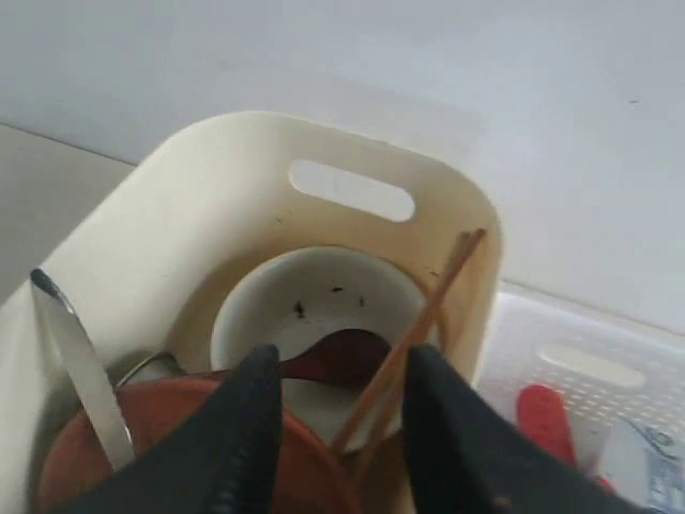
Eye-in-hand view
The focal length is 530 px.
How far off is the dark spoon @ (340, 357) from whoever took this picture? around 334 millimetres
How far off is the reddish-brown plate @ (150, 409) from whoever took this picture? around 217 millimetres
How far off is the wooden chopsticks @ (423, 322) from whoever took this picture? around 304 millimetres
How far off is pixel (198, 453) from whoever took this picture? around 74 millimetres
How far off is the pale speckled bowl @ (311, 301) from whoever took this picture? around 355 millimetres
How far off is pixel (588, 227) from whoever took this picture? around 329 millimetres
